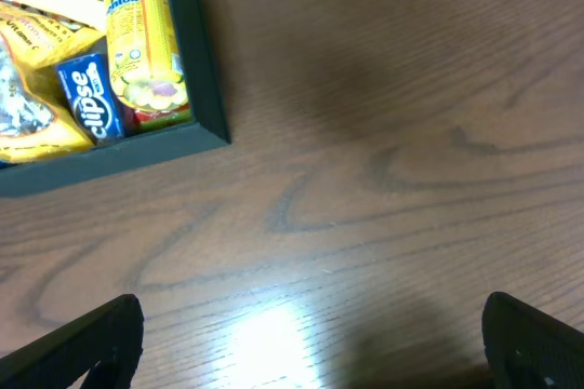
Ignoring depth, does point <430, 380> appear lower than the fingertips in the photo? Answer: yes
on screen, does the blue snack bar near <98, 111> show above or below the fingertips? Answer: above
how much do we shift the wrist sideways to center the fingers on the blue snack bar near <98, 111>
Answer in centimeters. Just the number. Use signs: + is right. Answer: -16.0
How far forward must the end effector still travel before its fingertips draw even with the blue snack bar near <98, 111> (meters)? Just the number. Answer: 0.192
